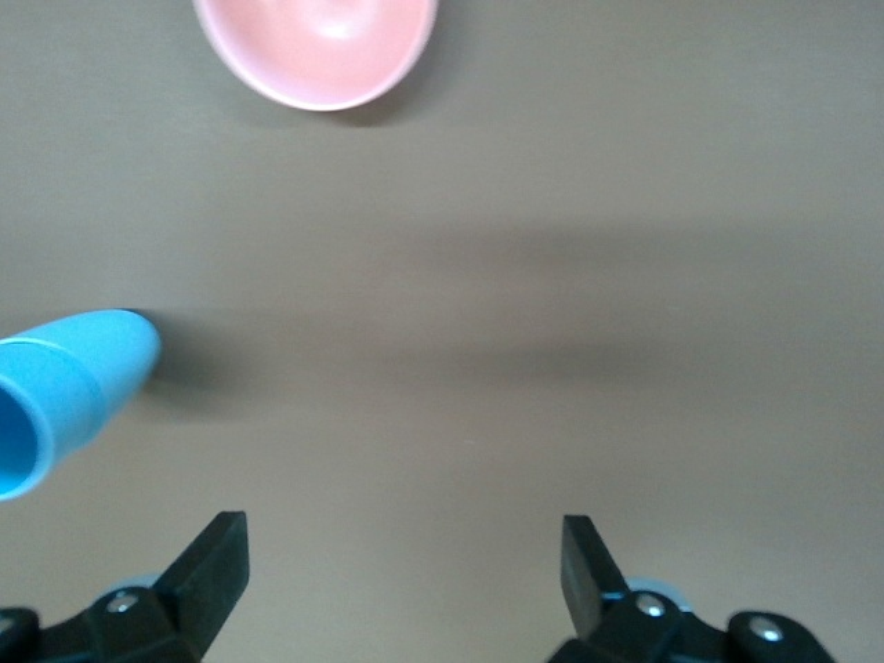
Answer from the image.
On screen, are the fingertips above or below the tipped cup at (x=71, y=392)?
In the image, the fingertips are below the tipped cup at (x=71, y=392).
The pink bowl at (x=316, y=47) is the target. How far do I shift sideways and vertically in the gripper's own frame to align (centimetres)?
Go 7.1 centimetres left and 22.4 centimetres up.
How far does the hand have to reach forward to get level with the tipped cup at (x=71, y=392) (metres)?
0.143 metres forward.
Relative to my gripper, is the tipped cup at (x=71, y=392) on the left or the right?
From what I can see, left.
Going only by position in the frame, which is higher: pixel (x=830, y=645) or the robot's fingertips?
The robot's fingertips are higher in the frame.
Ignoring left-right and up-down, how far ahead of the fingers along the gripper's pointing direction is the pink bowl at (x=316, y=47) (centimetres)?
Close to 21.2 centimetres.
